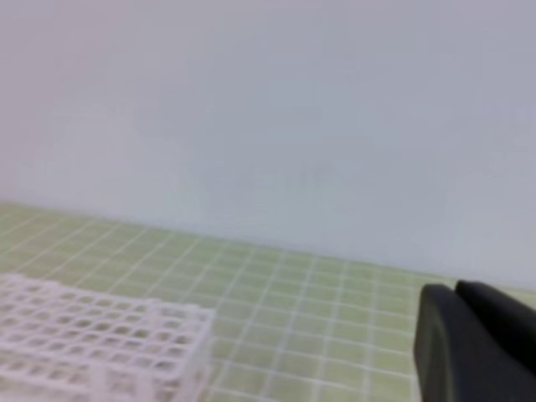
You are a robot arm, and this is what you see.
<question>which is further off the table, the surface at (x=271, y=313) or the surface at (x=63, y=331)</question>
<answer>the surface at (x=63, y=331)</answer>
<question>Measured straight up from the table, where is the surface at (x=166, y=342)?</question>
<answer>6.9 centimeters</answer>
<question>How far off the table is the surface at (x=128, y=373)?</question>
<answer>6.3 centimeters</answer>
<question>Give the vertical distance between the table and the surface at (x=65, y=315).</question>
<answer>6.8 centimeters</answer>
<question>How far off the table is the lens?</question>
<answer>33.8 centimeters</answer>
